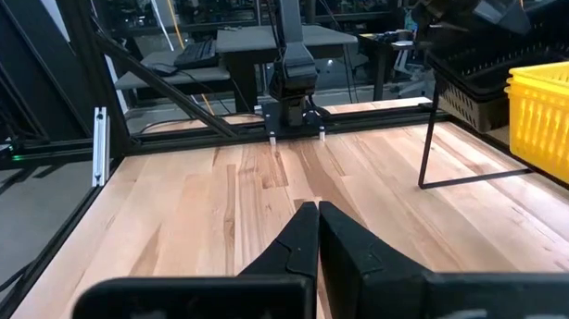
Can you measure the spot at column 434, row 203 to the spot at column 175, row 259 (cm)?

I get 36 cm.

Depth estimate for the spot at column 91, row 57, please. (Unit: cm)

The camera is 54 cm from the spot at column 91, row 57.

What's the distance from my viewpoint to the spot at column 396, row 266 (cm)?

Maybe 6 cm.

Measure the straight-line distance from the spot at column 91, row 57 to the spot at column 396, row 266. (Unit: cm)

Around 64 cm, point to point.

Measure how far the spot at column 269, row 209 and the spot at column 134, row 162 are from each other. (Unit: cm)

32 cm or so.

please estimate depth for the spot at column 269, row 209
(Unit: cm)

It's roughly 44 cm from the lens.

